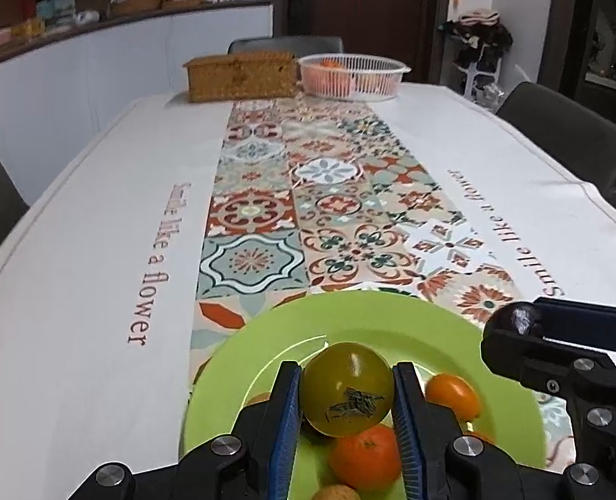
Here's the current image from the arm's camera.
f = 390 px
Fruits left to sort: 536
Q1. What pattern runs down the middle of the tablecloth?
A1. It has a patchwork of colorful tiles with floral and geometric designs.

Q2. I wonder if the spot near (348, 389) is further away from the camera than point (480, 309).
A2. nope

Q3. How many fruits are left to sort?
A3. 536 fruits

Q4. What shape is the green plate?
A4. Round

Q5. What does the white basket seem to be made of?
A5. Plastic

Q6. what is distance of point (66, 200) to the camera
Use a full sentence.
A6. From the look of it, point (66, 200) is 19.1 inches from the camera.

